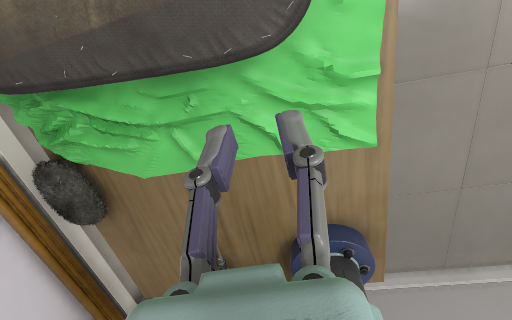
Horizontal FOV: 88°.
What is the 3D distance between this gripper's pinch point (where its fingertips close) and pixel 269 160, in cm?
34.9

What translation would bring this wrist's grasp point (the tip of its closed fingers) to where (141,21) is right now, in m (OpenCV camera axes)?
(-0.134, -0.156, 0.183)

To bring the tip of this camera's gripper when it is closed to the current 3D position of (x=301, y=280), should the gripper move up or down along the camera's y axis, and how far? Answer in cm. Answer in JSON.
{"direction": "down", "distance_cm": 3.4}

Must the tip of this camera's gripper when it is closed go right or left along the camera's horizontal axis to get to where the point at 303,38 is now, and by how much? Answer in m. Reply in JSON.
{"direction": "right", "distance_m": 0.066}

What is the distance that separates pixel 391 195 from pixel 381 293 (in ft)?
2.192

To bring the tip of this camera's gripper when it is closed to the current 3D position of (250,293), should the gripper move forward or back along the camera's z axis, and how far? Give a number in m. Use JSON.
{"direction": "back", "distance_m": 0.073}

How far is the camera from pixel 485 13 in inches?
38.02

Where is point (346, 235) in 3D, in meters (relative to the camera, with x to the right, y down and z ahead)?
(0.176, 0.147, 0.520)

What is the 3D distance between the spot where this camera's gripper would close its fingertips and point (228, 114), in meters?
0.316

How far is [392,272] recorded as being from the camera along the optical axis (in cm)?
170.8

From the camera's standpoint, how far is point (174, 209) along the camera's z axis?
553 mm

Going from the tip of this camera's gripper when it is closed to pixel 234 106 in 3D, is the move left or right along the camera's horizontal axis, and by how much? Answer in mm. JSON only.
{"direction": "left", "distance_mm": 34}

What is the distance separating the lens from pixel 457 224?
4.835 feet

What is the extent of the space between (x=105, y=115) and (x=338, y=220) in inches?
18.22

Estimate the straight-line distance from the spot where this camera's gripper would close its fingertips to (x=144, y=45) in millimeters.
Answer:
273

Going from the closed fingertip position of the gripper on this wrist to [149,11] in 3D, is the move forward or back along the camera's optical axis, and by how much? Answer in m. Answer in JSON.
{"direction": "forward", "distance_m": 0.177}

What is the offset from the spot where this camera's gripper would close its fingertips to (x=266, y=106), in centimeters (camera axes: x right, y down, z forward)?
(1.7, -7.9, 29.7)

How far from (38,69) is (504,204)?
191.4 centimetres

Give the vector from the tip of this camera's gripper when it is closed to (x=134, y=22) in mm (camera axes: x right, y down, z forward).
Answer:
(-142, -155, 185)

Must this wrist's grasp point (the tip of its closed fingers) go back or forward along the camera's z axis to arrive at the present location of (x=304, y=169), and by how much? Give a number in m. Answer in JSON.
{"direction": "back", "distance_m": 0.033}
